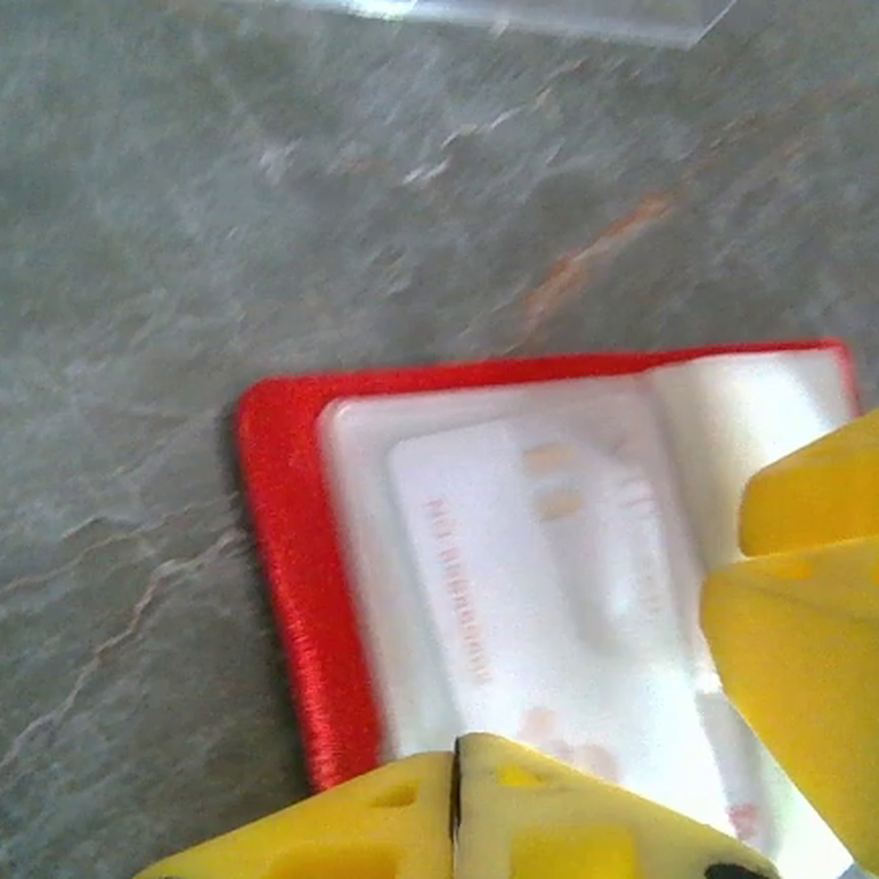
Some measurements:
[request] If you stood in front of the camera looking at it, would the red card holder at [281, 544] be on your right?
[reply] Yes.
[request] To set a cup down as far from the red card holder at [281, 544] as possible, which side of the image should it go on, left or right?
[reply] Right.
